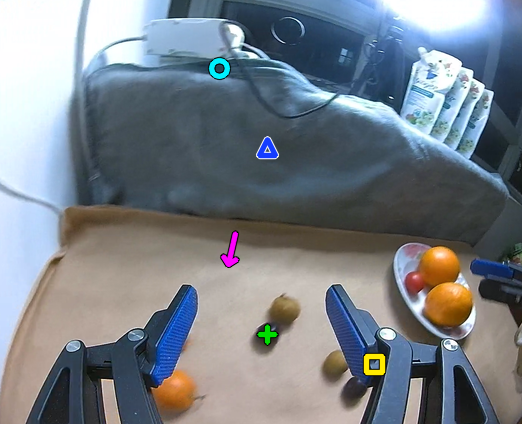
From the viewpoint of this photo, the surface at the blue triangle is 25 centimeters away.
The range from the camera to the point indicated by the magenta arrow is 26 centimeters.
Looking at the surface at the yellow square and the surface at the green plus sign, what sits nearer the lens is the surface at the yellow square.
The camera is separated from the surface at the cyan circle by 22 centimeters.
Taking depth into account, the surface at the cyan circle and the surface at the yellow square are 28 centimeters apart.
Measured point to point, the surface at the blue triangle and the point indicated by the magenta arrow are 14 centimeters apart.
